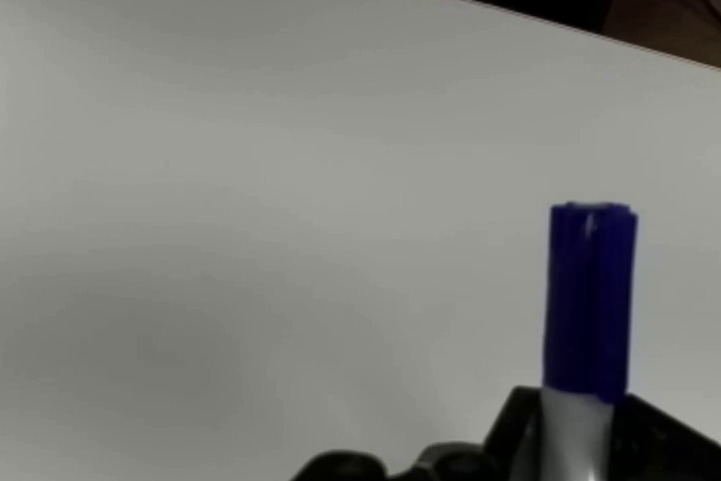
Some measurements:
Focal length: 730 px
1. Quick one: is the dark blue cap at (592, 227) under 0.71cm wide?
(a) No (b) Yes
a
